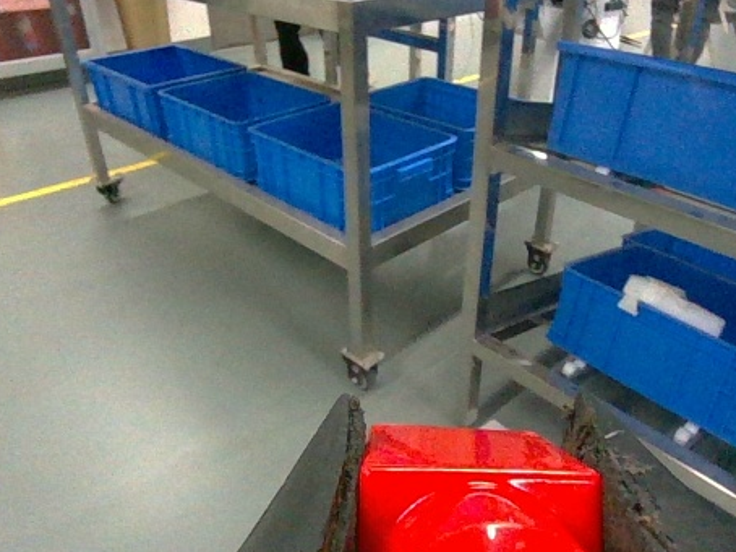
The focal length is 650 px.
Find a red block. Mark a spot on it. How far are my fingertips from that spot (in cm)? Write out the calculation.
Where the fingertips would meet: at (464, 420), depth ≈ 10.1 cm
Red block: at (482, 539), depth ≈ 7.3 cm
Ahead = object depth − fingertip depth = 7.3 − 10.1 = -2.8 cm
Right of the fingertips ≈ 0.0 cm
Down from the fingertips ≈ 0.7 cm
Total distance = √(ahead² + right² + down²) = √((-2.8)² + 0.0² + 0.7²) = 2.9 cm
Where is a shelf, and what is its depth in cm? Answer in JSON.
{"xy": [488, 138], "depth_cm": 112.0}
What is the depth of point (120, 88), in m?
2.063
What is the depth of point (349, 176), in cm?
130.9
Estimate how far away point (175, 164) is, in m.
1.901
